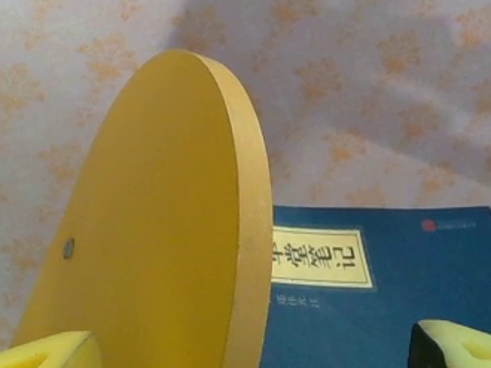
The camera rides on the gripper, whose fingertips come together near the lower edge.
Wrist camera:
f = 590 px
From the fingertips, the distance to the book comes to 19.5 centimetres.
